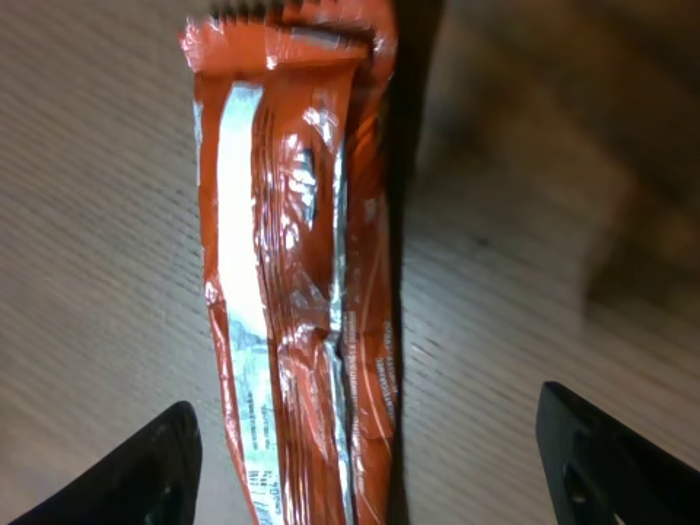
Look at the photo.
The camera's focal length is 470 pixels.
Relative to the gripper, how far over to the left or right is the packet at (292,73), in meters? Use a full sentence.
In the left-right direction, the packet is displaced from the claw by 0.012 metres to the left.
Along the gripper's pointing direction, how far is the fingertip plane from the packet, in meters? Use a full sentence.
In the pointing direction, the distance still to close between the jaws and the packet is 0.029 metres.
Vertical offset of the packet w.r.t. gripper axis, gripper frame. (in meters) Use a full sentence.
To bring the jaws onto the packet vertically in the wrist view, the gripper should travel 0.066 metres up.
